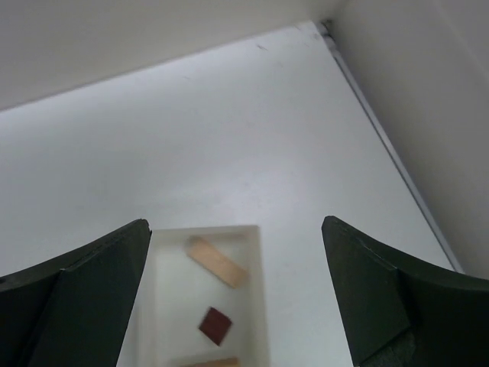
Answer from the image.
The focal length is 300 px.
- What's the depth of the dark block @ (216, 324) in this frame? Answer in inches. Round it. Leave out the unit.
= 15
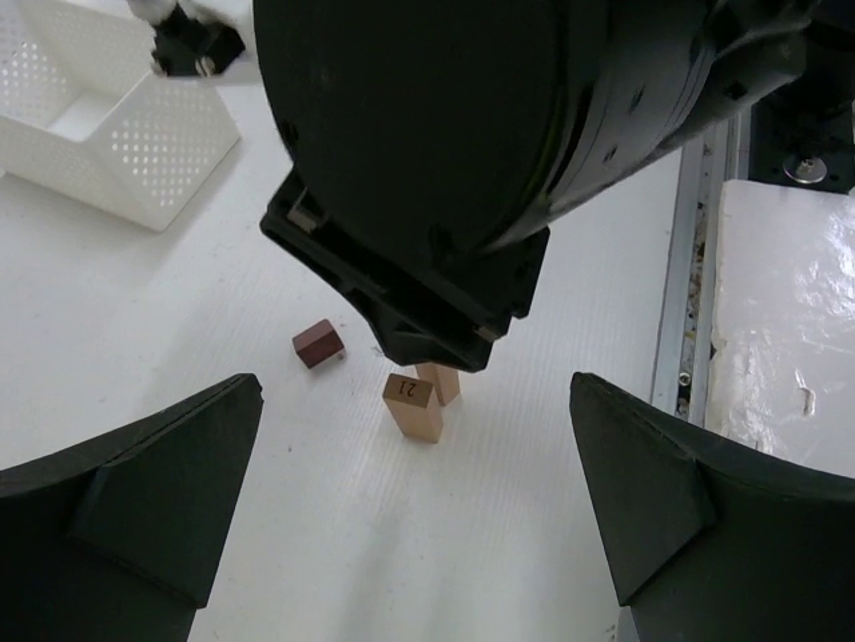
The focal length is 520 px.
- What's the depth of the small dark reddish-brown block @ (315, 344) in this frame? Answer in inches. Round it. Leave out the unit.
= 14
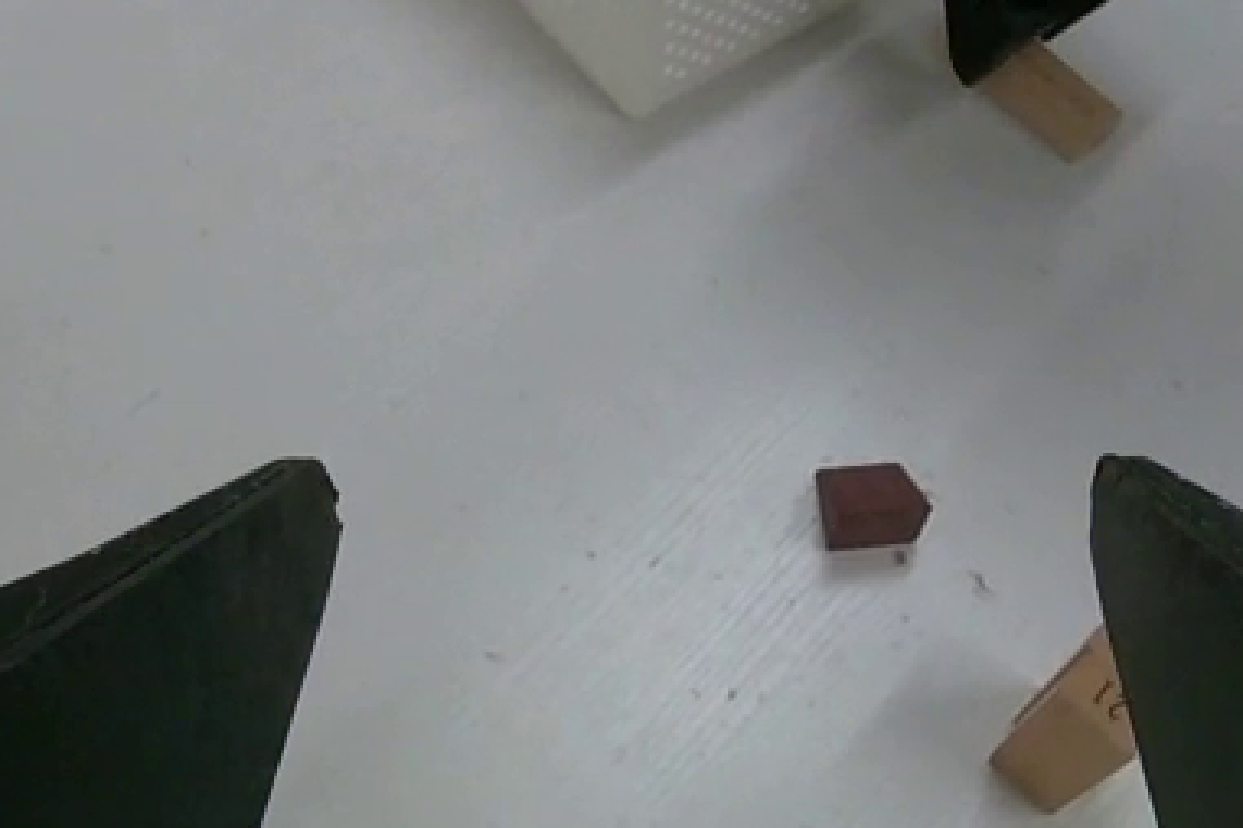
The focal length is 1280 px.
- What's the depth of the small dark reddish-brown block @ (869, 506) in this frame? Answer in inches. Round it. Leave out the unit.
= 16
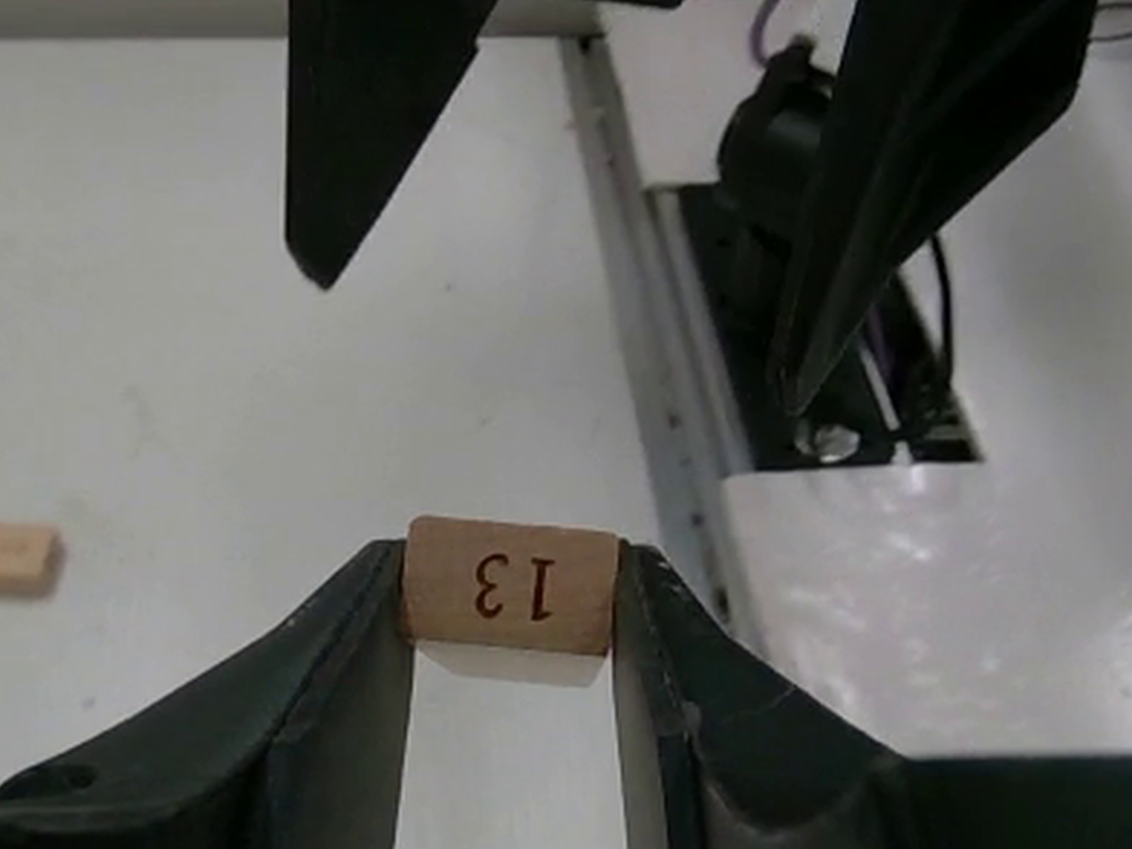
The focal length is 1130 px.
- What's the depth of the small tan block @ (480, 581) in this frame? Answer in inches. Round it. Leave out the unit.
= 5
